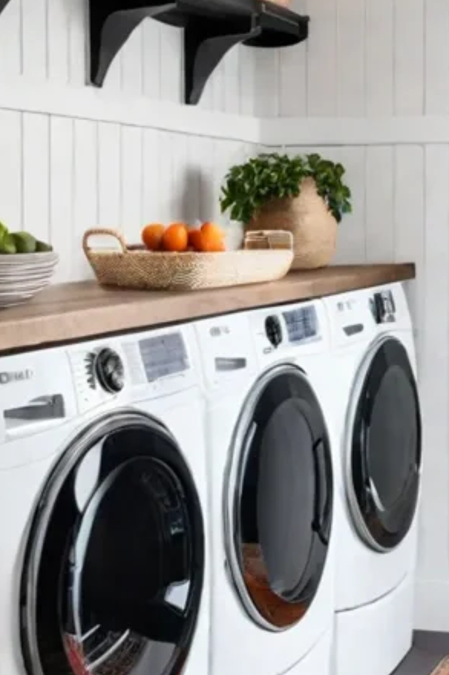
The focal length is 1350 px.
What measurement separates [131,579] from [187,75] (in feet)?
6.37

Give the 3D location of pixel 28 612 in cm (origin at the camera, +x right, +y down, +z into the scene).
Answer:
(-30, 42, 210)

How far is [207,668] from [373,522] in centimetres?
97

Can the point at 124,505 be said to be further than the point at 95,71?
No

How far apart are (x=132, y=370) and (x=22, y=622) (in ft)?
1.67

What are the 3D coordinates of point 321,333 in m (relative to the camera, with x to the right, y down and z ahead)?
(0.23, -0.01, 3.28)

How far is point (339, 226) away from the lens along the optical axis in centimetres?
432

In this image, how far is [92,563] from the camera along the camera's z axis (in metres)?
2.24

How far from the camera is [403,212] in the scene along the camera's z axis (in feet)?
13.9

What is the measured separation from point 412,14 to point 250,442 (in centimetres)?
189

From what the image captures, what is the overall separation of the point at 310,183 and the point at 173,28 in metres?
0.59

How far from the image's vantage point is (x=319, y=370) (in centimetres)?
325

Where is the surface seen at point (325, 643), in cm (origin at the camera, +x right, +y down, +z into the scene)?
(25, 74, 332)

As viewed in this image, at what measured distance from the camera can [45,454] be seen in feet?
7.03

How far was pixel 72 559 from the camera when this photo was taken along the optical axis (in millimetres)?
2178

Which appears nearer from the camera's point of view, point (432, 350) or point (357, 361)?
point (357, 361)

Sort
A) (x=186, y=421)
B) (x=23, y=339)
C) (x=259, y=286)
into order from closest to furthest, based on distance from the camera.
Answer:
(x=23, y=339) < (x=186, y=421) < (x=259, y=286)

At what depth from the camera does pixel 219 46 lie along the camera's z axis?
3873mm

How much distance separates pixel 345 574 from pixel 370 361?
0.56 m

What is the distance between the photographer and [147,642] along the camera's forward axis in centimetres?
239

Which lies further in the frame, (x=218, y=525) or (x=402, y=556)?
(x=402, y=556)

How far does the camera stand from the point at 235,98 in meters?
4.22

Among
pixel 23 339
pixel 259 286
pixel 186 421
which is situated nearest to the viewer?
pixel 23 339
